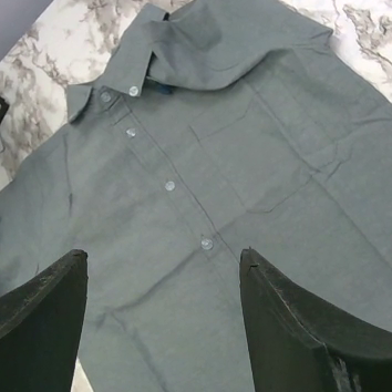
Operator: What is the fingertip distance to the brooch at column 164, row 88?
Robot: 0.404m
